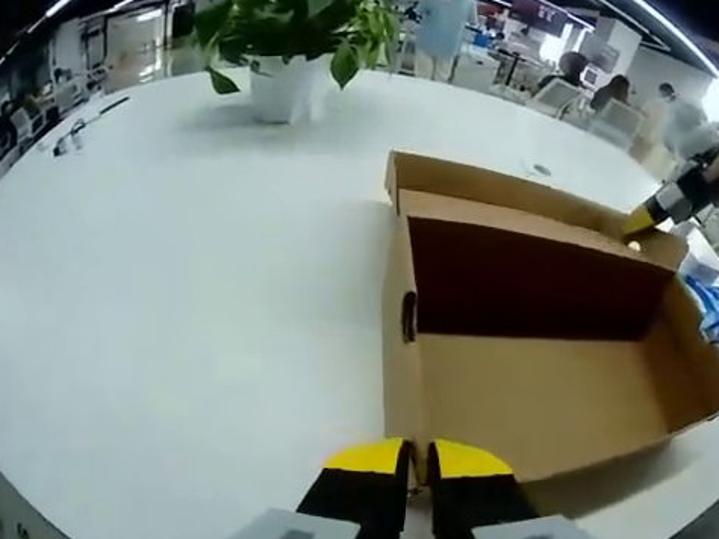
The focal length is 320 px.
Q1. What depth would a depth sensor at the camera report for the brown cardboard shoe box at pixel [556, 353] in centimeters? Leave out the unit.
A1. 21.8

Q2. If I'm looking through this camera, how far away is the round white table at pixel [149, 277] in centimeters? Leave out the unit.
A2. 25.7

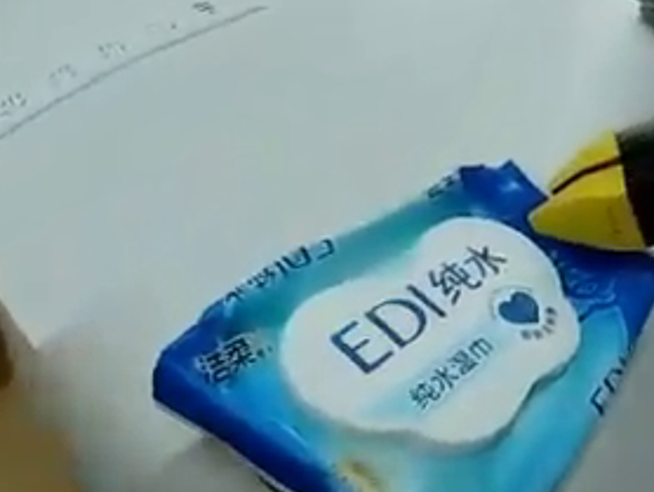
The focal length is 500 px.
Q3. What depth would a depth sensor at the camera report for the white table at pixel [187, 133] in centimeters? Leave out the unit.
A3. 26.9

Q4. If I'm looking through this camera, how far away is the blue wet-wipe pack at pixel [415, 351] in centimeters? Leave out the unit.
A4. 14.6

